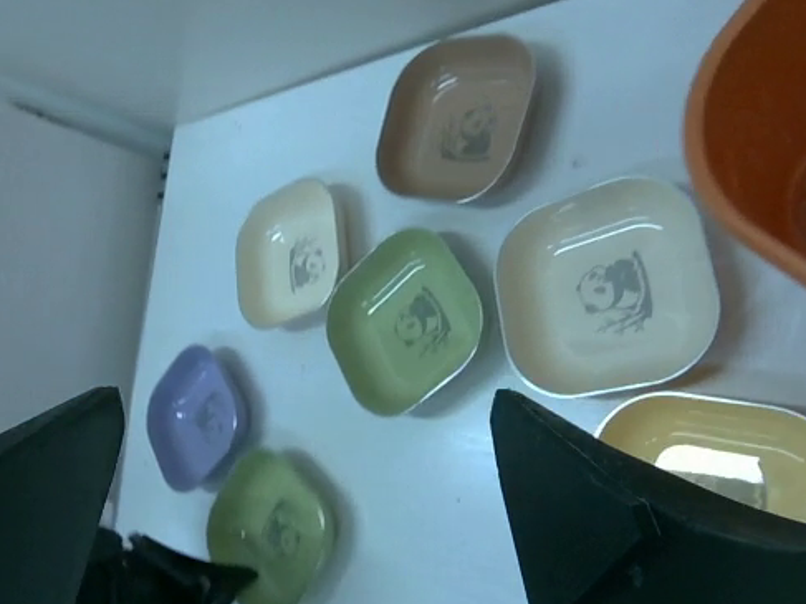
width check, the green plate at (404, 325) vs 6.5 cm: is it wider
Format: JSON -> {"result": true}
For my depth test, please say which of the yellow plate at (762, 455) and the pale plate at (290, 240) is the farther object. Format: JSON -> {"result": "pale plate"}
Range to the lavender plate at (199, 411)? In cm, please. Format: JSON -> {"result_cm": 76}
Say how far the yellow plate at (762, 455) is from the green plate at (404, 325). In cm, please. Format: JSON -> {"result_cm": 29}
